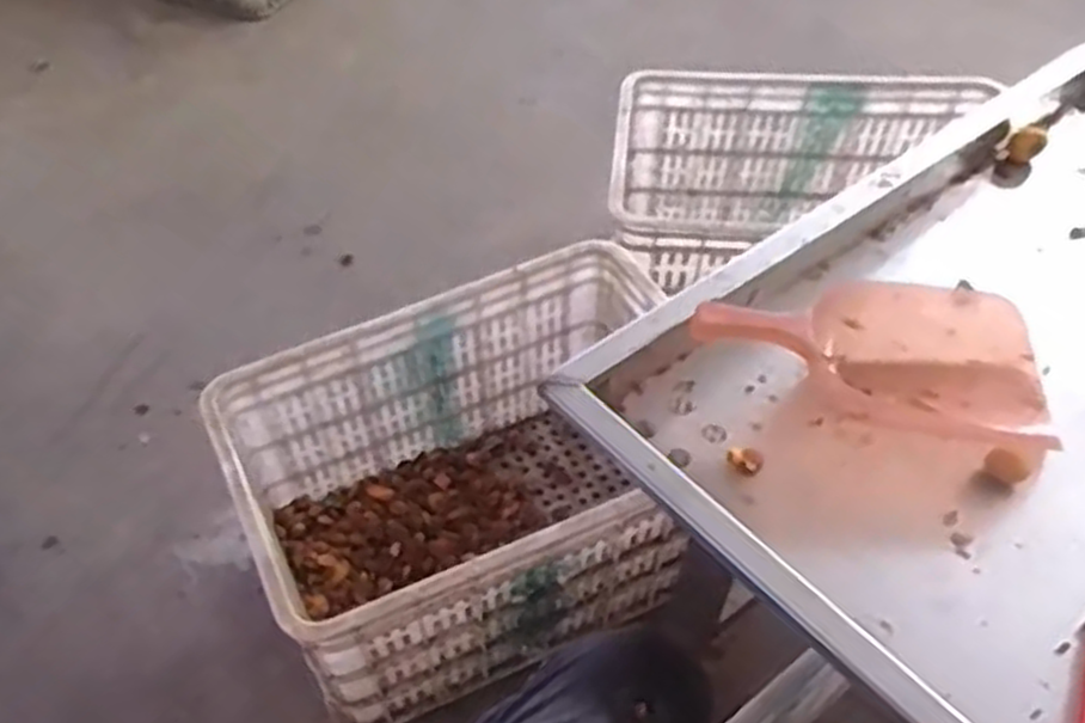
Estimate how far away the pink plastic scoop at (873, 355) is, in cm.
77.0
